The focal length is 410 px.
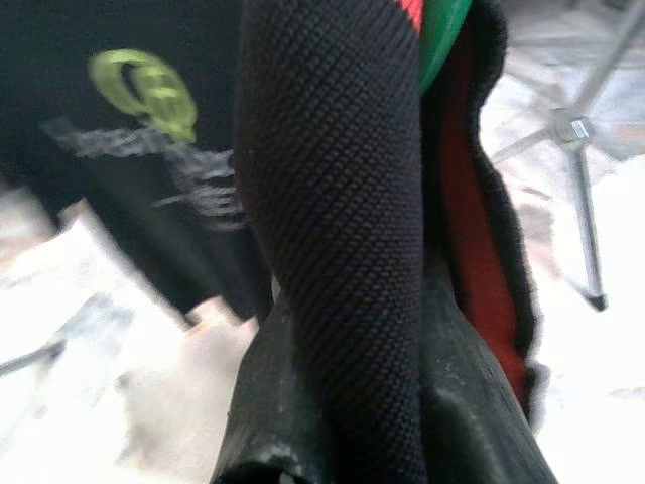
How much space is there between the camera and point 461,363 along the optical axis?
6.1 cm

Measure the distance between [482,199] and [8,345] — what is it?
1.072 m

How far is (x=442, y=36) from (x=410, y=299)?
0.041 m

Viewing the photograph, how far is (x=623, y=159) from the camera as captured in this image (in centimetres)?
108.7

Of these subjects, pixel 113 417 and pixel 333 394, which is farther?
pixel 113 417

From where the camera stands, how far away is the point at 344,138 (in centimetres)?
5.3

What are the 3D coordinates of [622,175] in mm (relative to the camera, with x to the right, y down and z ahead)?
(780, -176, 1049)

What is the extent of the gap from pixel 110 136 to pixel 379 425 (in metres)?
0.333

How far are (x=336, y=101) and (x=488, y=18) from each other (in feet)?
0.109

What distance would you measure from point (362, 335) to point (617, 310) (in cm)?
97.2

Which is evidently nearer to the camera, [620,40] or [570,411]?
[620,40]

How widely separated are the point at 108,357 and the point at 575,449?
0.881 metres

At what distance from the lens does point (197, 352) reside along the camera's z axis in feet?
2.656

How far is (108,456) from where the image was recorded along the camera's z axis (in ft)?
2.323

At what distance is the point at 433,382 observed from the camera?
0.189 ft

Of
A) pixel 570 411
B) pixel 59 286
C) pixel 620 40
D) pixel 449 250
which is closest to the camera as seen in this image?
pixel 449 250

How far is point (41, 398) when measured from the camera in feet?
2.549

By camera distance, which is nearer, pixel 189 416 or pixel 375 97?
pixel 375 97

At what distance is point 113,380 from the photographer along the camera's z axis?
2.581 ft

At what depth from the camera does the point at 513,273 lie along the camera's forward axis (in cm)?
8.7

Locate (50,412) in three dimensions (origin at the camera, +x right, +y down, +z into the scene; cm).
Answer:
(-52.1, 32.4, 76.0)

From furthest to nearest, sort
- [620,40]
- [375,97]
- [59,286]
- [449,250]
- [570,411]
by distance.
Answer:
[59,286] → [570,411] → [620,40] → [449,250] → [375,97]

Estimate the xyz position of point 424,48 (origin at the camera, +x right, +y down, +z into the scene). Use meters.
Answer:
(0.016, -0.031, 0.064)
